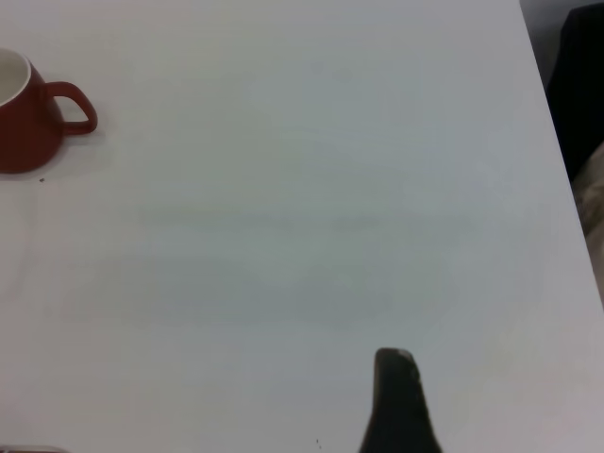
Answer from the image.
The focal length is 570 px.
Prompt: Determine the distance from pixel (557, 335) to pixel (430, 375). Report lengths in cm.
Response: Around 11.6 cm, point to point.

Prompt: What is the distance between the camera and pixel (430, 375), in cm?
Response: That's 46.7 cm.

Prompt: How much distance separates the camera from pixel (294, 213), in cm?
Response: Its depth is about 53.8 cm.

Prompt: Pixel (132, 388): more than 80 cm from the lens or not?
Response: nope

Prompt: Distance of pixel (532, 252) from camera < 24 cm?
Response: nope

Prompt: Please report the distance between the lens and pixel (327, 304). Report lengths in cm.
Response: It's about 49.5 cm away.

